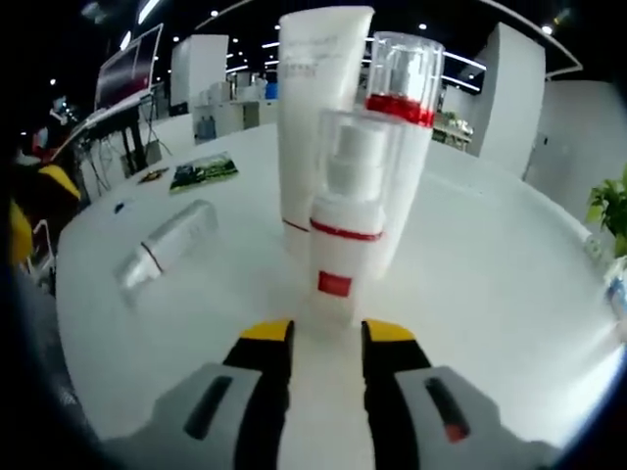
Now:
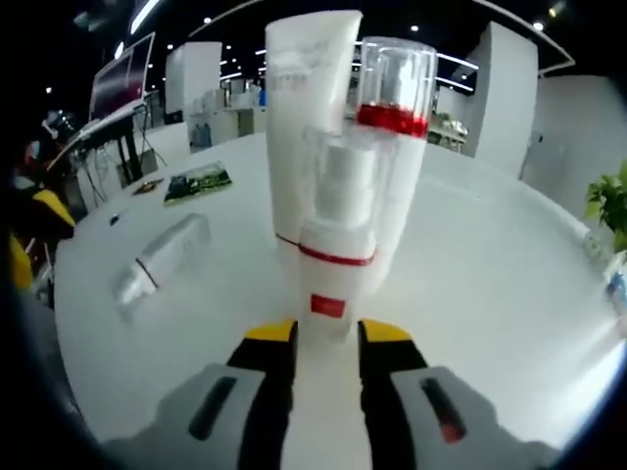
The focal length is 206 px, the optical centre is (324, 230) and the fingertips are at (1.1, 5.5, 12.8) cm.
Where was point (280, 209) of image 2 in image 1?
[288, 194]
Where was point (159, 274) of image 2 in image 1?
[164, 259]
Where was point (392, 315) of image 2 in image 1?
[395, 313]
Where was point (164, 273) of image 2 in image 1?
[170, 258]
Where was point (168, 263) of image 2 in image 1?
[175, 249]
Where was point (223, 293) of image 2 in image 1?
[229, 279]
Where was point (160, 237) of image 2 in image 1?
[165, 223]
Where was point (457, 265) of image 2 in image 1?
[459, 261]
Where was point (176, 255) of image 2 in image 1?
[183, 240]
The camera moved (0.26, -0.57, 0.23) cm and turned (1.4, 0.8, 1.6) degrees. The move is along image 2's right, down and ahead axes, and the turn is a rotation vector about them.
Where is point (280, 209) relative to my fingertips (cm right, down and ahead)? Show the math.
In image 1: (288, 194)
Lens distortion: small
Corrected for the turn = (288, 194) rotated by (-1.4, -0.8, -1.6) degrees = (284, 200)
Parallax in y = 200 - 209 = -9 px, too small to triangulate
Depth by eye ≈ 13.4 cm
Right of the camera = (x - centre x) * depth / focal length = (280 - 324) * 13.4 / 206 = -2.9 cm
Down from the camera = (y - centre y) * depth / focal length = (209 - 230) * 13.4 / 206 = -1.4 cm
Offset = (right, down, depth) - fingertips = (-2.9, -1.4, 13.4) - (1.1, 5.5, 12.8) = (-4.0, -6.9, 0.6) cm
Would closing now pinch that exact spot? no
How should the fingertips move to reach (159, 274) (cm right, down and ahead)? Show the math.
In image 1: (164, 259)
Lens distortion: too large to triangulate
Depth by eye ≈ 13.3 cm
Right of the camera ≈ -14.4 cm
Down from the camera ≈ 3.8 cm
Offset = (right, down, depth) - fingertips = (-14.4, 3.8, 13.3) - (1.1, 5.5, 12.8) = (-15.5, -1.7, 0.5) cm
Would closing now pinch that exact spot? no
